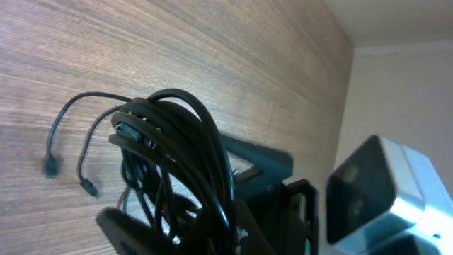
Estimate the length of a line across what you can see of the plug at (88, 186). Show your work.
Actual size ≈ 2.2 cm
Endpoints: (82, 180), (96, 195)
Size in the image = √((96 − 82)² + (195 − 180)²) = 21 px
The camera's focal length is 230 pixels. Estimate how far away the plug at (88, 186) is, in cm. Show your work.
Depth = focal length × actual size ÷ size in the image = 230 × 2.2 ÷ 21 = 24.1 cm
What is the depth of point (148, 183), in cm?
10.8
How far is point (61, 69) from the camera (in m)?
0.209
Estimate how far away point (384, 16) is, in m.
0.596
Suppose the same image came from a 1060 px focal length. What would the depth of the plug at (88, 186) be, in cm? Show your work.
Depth = focal length × actual size ÷ size in the image = 1060 × 2.2 ÷ 21 = 111.0 cm
